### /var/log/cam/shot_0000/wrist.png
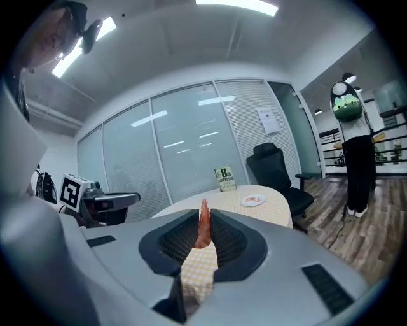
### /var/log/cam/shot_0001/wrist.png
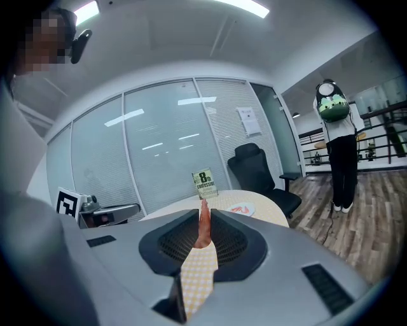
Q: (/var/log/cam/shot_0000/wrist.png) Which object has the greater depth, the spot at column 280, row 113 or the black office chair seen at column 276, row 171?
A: The spot at column 280, row 113.
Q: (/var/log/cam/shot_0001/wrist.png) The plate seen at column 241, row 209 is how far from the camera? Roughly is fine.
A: About 0.5 m.
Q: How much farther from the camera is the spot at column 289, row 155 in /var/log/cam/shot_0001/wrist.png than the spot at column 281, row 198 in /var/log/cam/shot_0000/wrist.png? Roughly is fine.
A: 1.3 m.
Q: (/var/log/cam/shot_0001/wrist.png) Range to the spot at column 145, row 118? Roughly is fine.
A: About 1.0 m.
